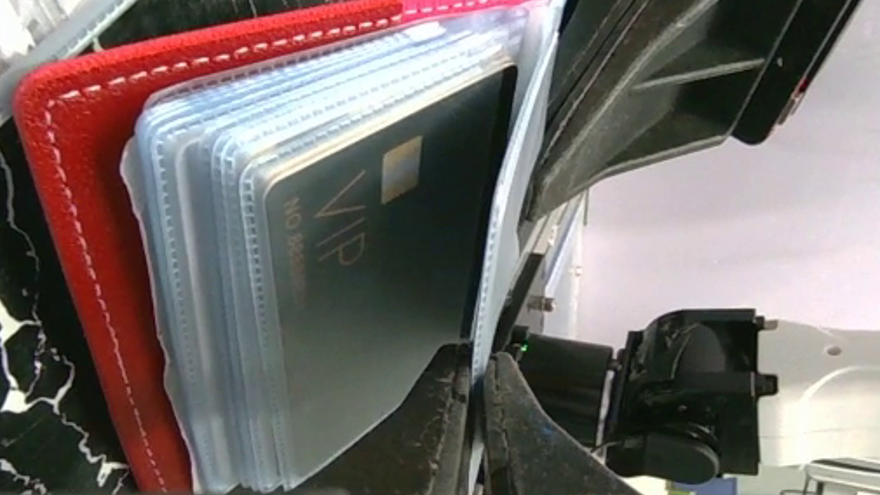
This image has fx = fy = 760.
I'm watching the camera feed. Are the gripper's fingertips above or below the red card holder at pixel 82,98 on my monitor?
Below

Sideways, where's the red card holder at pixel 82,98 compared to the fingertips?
Left by 2 inches

